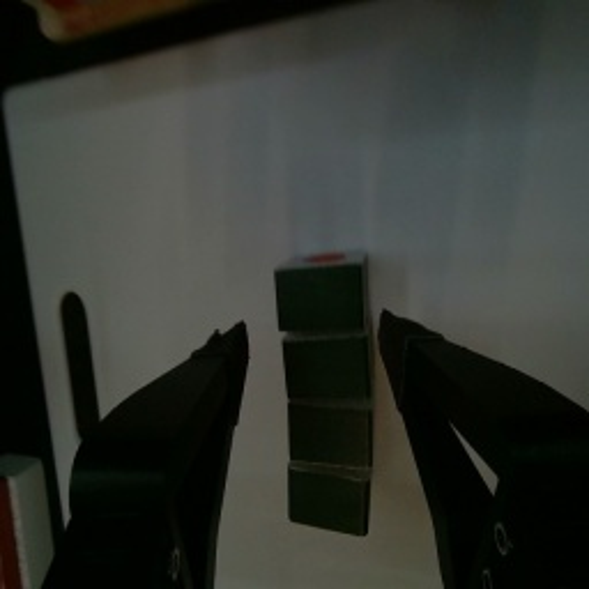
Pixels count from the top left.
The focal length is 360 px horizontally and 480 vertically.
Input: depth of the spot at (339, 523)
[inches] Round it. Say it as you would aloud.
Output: six inches
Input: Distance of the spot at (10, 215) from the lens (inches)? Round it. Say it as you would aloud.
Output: nine inches
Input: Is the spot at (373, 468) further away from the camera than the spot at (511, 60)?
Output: yes
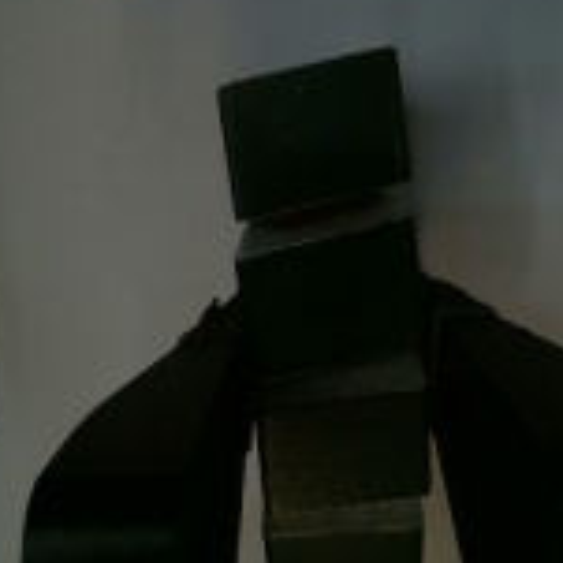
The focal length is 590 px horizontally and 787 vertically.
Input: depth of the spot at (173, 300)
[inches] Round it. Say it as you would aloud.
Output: eight inches
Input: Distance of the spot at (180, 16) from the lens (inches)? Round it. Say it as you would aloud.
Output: seven inches
